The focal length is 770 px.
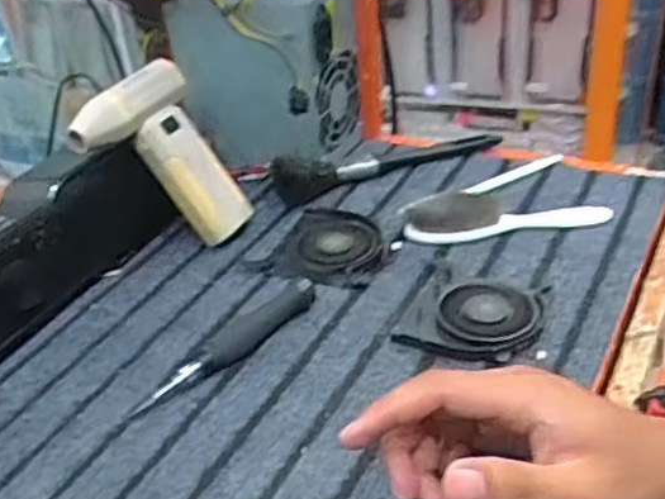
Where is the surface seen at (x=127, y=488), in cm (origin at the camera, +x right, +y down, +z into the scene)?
(-11.1, 12.9, 40.2)

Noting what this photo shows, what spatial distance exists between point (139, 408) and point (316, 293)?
0.147 metres

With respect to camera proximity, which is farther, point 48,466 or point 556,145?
point 556,145

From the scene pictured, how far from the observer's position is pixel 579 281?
52.1cm

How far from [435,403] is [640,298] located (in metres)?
0.229

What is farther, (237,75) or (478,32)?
(478,32)

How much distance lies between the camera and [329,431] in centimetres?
42.6

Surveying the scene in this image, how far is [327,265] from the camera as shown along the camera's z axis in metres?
0.554

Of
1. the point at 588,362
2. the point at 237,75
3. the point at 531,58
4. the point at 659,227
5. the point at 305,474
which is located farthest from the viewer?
the point at 531,58

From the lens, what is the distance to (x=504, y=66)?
4.249 feet

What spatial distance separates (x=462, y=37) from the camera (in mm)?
1190

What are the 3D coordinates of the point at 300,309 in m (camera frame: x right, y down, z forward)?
(-0.022, 0.041, 0.515)

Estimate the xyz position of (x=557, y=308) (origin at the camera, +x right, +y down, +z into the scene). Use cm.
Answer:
(14.2, 3.8, 49.8)

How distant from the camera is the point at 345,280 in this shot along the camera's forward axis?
0.544 metres

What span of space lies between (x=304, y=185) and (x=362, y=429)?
336mm

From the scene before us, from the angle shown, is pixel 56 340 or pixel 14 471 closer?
pixel 14 471

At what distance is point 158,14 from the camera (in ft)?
2.211

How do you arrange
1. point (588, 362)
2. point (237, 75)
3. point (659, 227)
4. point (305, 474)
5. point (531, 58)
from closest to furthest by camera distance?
point (305, 474) < point (588, 362) < point (659, 227) < point (237, 75) < point (531, 58)

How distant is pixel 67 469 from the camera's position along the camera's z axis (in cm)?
41.7

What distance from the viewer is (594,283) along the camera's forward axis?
1.704 ft

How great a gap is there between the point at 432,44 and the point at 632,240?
2.309 ft

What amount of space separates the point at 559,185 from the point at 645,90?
1593 millimetres

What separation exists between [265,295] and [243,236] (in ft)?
0.284
